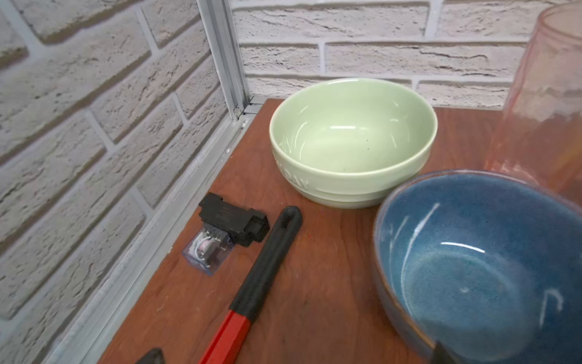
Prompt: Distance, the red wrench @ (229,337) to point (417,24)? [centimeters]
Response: Roughly 40.6 cm.

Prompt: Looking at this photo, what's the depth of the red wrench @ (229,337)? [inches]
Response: It's roughly 7.4 in from the lens.

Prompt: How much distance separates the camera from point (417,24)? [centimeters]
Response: 36.5 cm or so.

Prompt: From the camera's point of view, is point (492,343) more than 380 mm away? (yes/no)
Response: No.

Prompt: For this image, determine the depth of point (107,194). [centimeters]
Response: Close to 28.1 cm.

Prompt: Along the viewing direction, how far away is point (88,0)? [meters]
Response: It's roughly 0.252 m from the lens.

